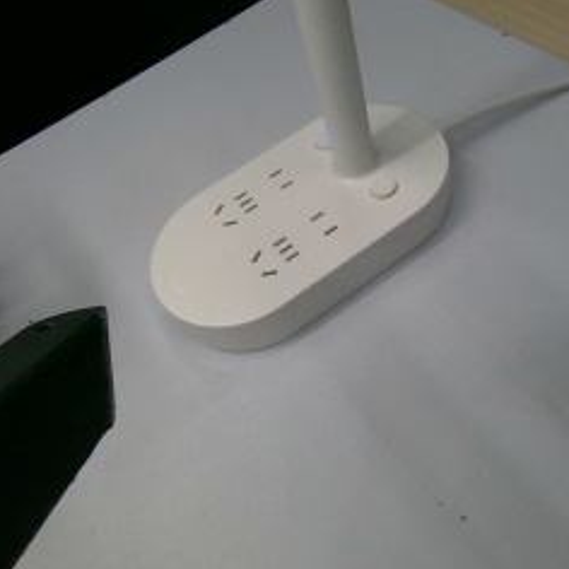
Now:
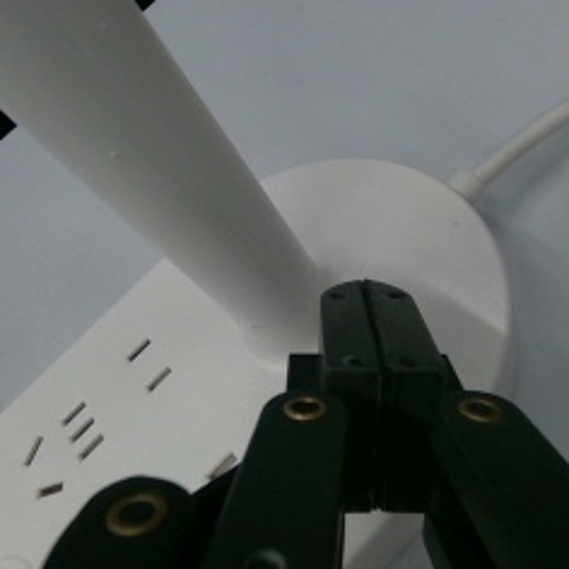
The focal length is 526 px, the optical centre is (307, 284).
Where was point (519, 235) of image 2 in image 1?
[462, 158]
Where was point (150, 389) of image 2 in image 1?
[282, 188]
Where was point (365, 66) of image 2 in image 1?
[400, 64]
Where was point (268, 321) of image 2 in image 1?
[351, 157]
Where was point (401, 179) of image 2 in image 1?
[413, 117]
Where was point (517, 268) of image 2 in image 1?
[457, 172]
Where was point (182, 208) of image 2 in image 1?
[344, 95]
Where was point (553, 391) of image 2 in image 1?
[461, 219]
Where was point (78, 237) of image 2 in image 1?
[212, 129]
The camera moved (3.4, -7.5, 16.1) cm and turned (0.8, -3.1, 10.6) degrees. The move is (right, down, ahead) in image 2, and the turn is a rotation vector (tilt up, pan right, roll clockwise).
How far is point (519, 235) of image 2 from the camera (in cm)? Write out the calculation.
Same point in image 1: (462, 158)
Lens distortion: small
With the camera's turn undone = (462, 158) rotated by (-0.8, 3.1, -10.6) degrees = (467, 134)
Parallax in y = 134 - 235 = -101 px
Pixels from centre = 134 - 284 = -150 px
Depth = (focal length * move down - pixels from centre * move ahead) / parallax = (526 * (-7.5) - (-150) * 16.1) / (-101) = (-3945 - (-2415)) / (-101) = -1530 / (-101) = 15.1 cm
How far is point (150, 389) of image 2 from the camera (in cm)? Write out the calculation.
Same point in image 1: (282, 188)
Lens distortion: small
With the camera's turn undone = (282, 188) rotated by (-0.8, 3.1, -10.6) degrees = (294, 199)
Parallax in y = 199 - 389 = -190 px
Pixels from centre = 199 - 284 = -85 px
Depth = (focal length * move down - pixels from centre * move ahead) / parallax = (526 * (-7.5) - (-85) * 16.1) / (-190) = (-3945 - (-1368.5)) / (-190) = -2576.5 / (-190) = 13.6 cm
